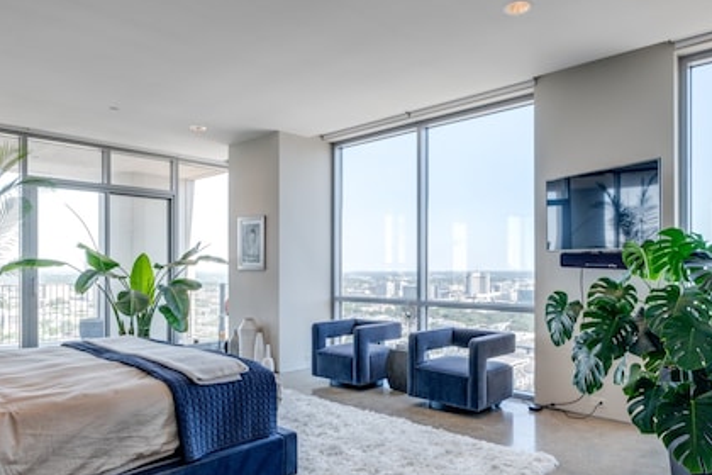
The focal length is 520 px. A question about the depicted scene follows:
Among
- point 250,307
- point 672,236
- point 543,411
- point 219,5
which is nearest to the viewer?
point 672,236

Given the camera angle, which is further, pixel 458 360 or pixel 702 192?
pixel 458 360

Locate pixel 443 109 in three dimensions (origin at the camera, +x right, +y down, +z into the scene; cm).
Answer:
(90, -130, 538)

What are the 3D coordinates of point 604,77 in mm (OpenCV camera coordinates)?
(1961, -1254, 4092)

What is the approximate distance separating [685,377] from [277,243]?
4.46 meters

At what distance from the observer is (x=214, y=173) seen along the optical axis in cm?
776

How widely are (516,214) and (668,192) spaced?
4.45 ft

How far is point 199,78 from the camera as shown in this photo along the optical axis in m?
4.58

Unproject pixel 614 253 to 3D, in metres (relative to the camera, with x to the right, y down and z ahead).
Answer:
(1.94, 0.12, 3.79)

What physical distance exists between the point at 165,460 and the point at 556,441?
2.53 m

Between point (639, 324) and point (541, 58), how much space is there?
234cm

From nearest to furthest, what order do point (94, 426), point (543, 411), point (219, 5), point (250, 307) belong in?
point (94, 426), point (219, 5), point (543, 411), point (250, 307)

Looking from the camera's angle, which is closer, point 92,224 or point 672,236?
point 672,236

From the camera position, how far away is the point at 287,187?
20.3ft

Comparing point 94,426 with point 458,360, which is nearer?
point 94,426

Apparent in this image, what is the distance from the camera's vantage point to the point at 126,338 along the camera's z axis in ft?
12.9

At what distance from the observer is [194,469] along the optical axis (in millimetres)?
2446

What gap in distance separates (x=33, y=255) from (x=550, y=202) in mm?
5488

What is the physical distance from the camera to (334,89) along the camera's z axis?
481cm

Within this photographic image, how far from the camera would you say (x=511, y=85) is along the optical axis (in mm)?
4723

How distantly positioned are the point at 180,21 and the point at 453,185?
299 cm

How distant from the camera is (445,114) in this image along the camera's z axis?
5.46 meters

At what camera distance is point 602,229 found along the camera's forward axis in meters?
3.96
